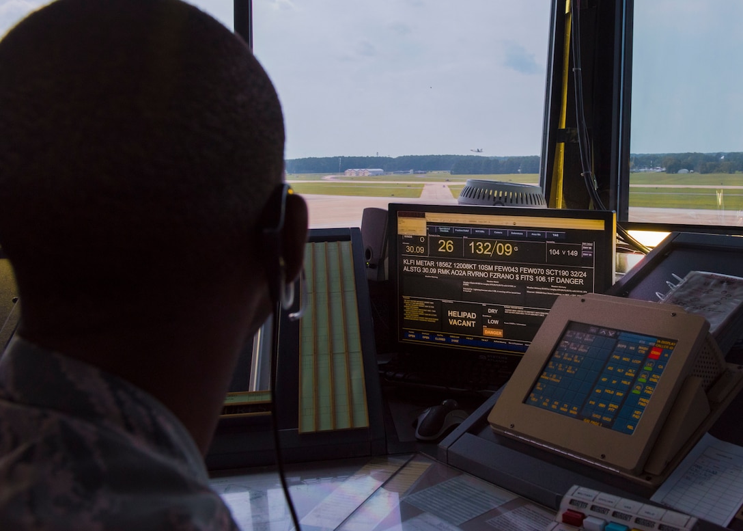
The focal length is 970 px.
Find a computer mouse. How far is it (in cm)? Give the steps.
Location: (439, 420)
Edges: (415, 434), (458, 408)
Size in pixels = √((458 − 415)² + (434 − 408)²) = 50 px
True size ≈ 10.5 cm
Distance = focal length × true size ÷ size in pixels = 970 × 10.5 ÷ 50 = 203.7 cm
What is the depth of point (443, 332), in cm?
225.7
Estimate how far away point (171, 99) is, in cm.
121.0
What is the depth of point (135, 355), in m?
1.24
